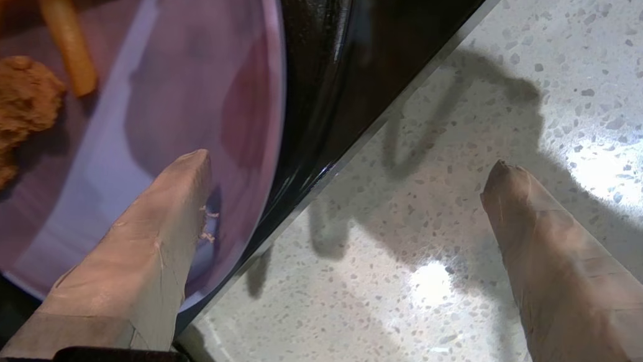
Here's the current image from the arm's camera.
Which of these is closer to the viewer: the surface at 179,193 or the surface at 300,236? The surface at 179,193
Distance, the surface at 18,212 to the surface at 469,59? 0.204 metres
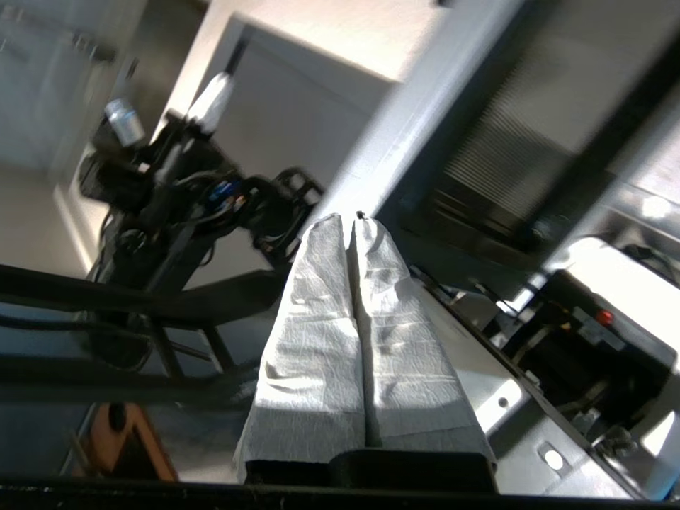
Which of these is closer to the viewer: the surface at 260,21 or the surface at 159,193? The surface at 159,193
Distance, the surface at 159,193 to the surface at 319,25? 0.377 metres
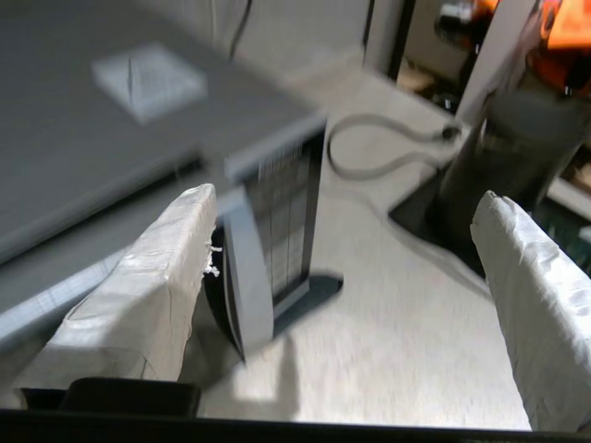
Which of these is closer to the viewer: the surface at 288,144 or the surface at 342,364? The surface at 288,144
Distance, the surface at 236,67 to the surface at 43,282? 0.201 metres
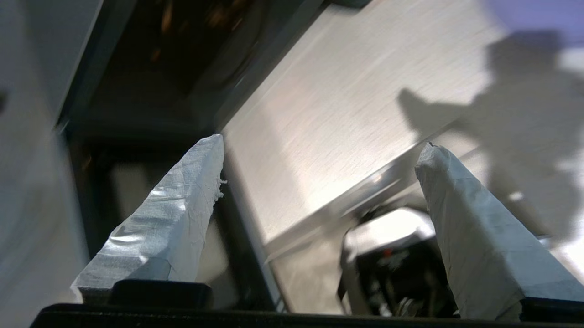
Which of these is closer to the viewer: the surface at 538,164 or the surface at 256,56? The surface at 538,164
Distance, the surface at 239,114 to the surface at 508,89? 0.431 metres
